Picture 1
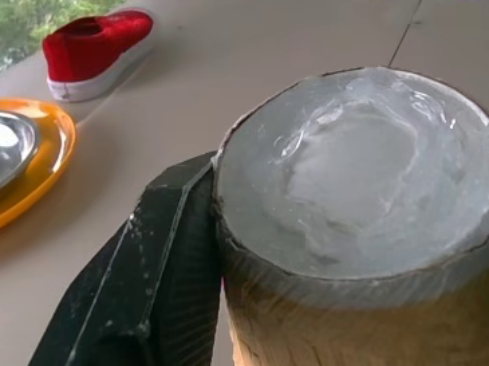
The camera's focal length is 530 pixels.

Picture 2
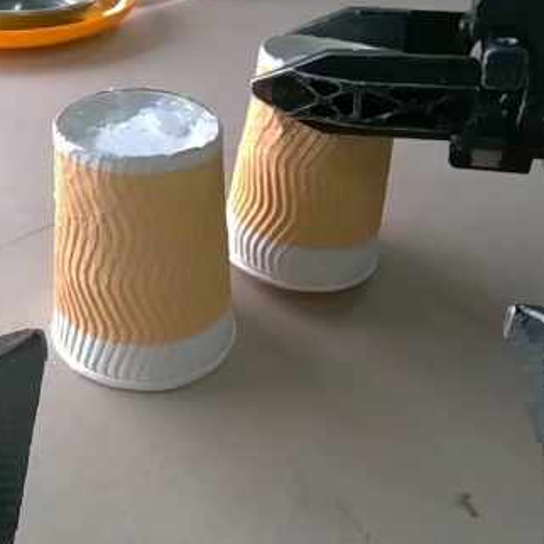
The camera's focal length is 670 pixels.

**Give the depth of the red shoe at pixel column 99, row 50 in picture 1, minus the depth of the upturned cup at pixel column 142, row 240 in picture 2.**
32.4 centimeters

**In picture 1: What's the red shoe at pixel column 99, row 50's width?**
roughly 8.8 centimeters

